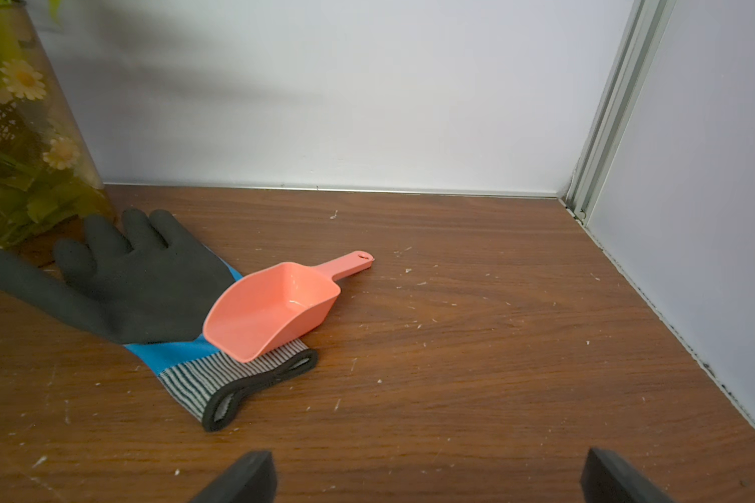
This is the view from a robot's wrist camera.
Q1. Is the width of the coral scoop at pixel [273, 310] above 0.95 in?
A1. yes

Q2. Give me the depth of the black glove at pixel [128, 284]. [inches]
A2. Roughly 10.5 in from the viewpoint.

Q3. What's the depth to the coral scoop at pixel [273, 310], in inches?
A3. It's roughly 9.9 in from the lens.

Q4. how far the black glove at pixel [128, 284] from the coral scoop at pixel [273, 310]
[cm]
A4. My estimate is 12.4 cm.

